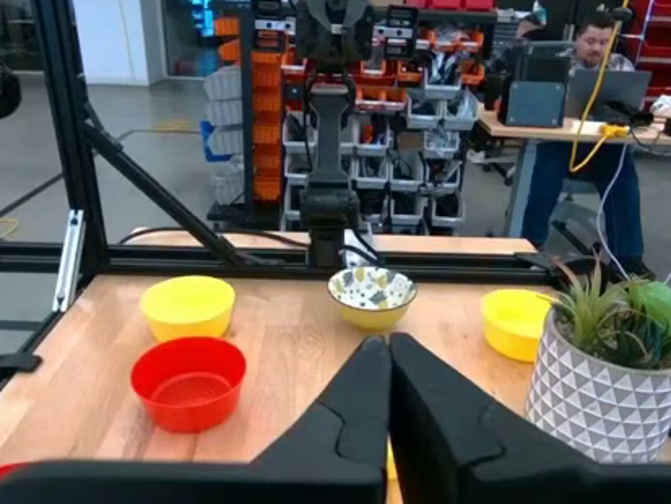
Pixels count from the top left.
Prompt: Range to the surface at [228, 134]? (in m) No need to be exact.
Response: I'd say 2.82 m.

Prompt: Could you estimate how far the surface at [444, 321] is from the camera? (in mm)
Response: 730 mm, roughly.

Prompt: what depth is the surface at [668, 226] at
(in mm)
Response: Looks like 3252 mm.

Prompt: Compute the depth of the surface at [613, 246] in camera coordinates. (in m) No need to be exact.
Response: Roughly 2.65 m.

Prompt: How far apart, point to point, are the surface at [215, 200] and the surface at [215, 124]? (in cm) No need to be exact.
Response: That's roughly 48 cm.

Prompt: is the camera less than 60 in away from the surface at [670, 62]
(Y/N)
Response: N.

